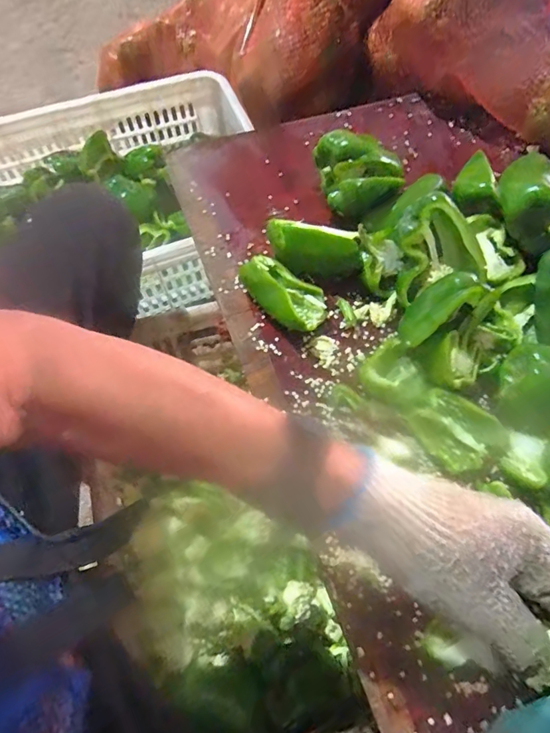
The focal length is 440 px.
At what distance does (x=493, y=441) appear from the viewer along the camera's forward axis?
0.422 meters

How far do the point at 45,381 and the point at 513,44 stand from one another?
0.673 m

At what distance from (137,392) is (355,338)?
30.0 cm

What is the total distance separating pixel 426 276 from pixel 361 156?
0.529 feet

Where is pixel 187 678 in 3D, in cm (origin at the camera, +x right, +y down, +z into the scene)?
(-9.3, 33.1, 47.1)

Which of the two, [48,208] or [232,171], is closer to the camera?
[48,208]

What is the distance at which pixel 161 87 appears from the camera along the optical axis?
773mm

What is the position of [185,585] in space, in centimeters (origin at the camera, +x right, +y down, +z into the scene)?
(-9.8, 24.1, 49.0)

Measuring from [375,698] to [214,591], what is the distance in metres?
0.201

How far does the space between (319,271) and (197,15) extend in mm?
803

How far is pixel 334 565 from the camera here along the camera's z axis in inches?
15.43

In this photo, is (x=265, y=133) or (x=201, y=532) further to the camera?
(x=265, y=133)

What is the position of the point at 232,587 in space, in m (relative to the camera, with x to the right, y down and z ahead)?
(-0.048, 0.248, 0.498)

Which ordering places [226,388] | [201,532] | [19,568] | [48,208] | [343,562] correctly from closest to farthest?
1. [226,388]
2. [19,568]
3. [343,562]
4. [48,208]
5. [201,532]

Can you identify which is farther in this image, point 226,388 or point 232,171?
point 232,171

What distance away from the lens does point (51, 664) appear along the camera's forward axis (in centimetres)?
30.4

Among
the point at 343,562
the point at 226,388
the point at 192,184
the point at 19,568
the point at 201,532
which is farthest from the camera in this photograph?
the point at 192,184

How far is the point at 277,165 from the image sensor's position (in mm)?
583

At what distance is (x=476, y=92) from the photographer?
60.4 cm

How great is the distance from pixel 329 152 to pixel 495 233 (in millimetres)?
210

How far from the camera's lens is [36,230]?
0.459 m

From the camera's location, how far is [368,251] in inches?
18.88

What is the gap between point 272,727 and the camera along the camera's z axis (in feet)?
1.522
